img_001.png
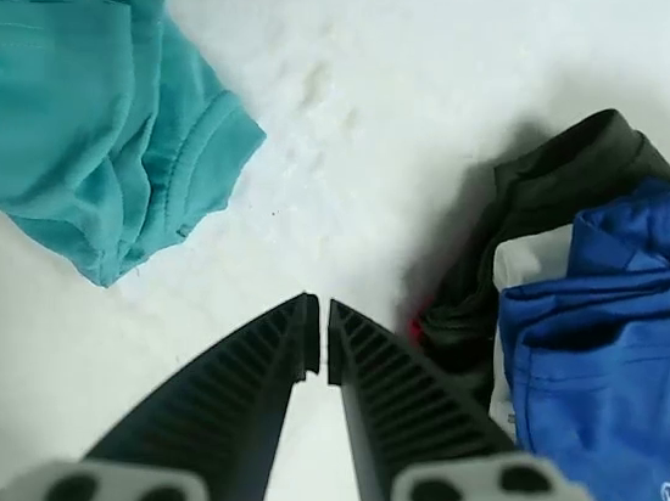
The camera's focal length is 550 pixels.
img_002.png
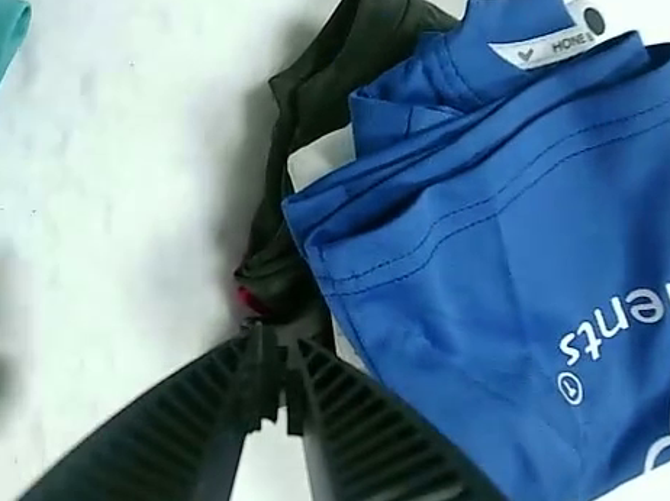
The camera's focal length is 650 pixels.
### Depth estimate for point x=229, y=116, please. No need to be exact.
267 mm

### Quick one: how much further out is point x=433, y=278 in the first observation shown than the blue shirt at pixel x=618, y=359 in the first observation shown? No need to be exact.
78 mm

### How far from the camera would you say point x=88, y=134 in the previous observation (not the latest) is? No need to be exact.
199 mm

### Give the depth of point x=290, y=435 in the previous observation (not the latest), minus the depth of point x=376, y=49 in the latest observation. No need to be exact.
38 mm

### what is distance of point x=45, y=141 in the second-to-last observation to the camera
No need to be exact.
202 mm

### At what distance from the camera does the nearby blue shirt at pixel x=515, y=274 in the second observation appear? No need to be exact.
220 mm

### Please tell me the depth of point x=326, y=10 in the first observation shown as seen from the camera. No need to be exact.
236 mm

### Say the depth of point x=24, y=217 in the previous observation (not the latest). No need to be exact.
211 mm

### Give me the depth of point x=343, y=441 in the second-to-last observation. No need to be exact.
285 mm

